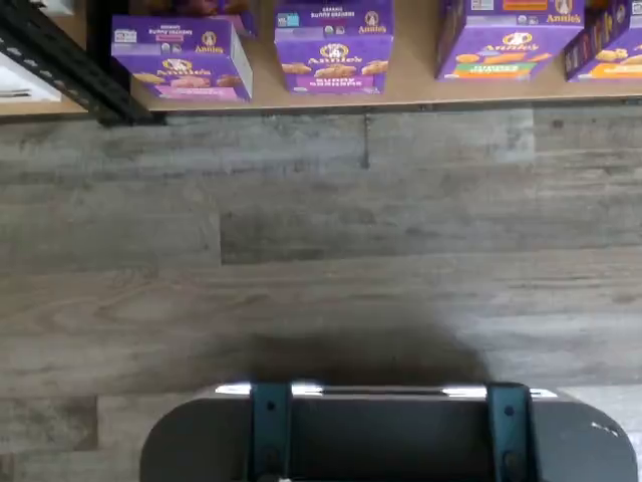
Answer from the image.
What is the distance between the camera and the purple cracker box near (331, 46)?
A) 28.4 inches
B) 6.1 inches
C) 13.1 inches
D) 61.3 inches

A

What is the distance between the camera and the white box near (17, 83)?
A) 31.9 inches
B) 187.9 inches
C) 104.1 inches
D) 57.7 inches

A

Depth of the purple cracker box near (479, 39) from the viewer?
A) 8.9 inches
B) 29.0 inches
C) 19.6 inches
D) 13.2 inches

B

